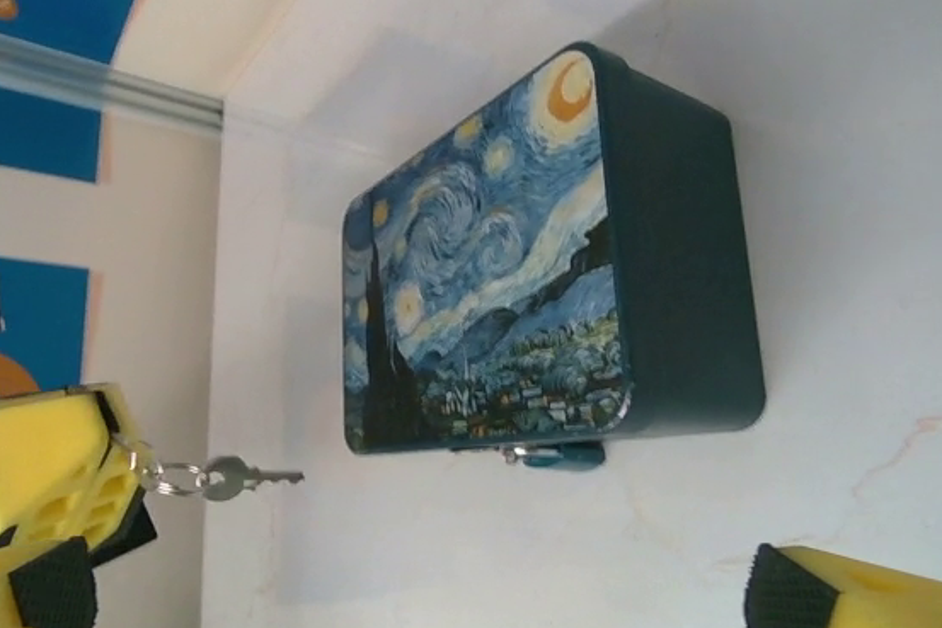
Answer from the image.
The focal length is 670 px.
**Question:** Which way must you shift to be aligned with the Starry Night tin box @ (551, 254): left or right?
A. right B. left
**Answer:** A.

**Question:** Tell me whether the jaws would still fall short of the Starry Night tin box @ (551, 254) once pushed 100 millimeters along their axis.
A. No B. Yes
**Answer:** B.

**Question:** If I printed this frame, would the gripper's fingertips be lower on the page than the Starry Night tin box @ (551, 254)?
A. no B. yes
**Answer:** B.

